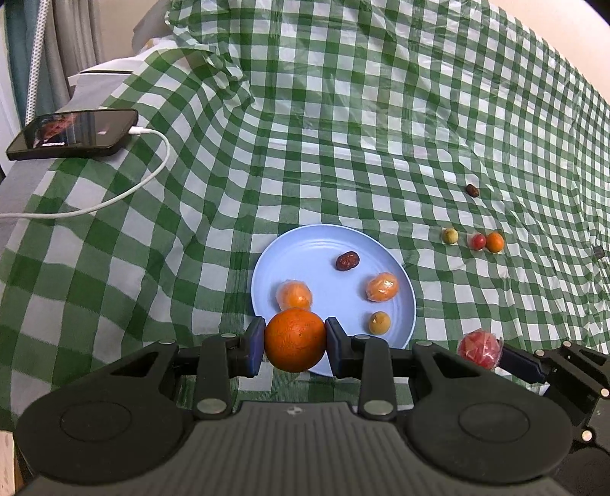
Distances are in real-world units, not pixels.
Between the spot at (249, 213) and the spot at (226, 34), the distance is 16 inches.
Of the spot at (458, 88) and the spot at (128, 149), the more distant from the viewpoint is the spot at (458, 88).
Between the spot at (249, 213) and the spot at (215, 285), the more distant from the lens is the spot at (249, 213).
The camera sees the spot at (479, 342) at a depth of 6 inches.
The distance from the camera to the spot at (56, 188) comes out to 7 inches.
The distance from the camera to the spot at (226, 34) comes out to 17 inches.
